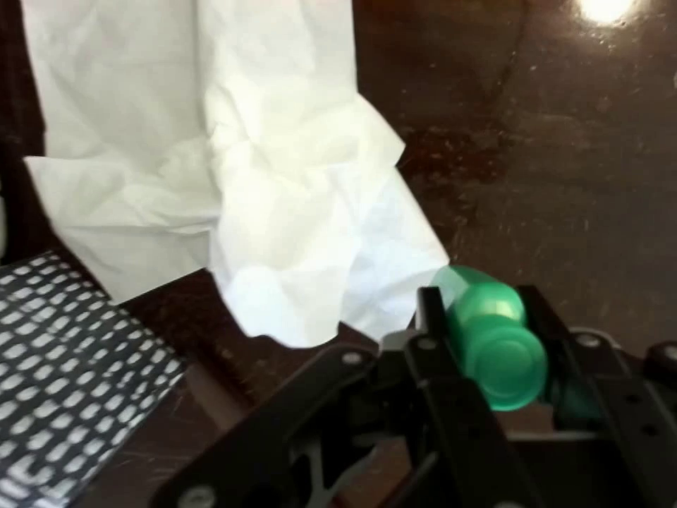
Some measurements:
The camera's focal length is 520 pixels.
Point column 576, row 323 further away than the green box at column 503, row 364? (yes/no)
Yes
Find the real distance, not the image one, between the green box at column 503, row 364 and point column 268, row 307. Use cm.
15.8cm
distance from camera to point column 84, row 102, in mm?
308mm
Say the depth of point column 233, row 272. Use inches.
10.2in
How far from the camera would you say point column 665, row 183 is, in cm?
28.3cm
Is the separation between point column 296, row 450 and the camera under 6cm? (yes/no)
No
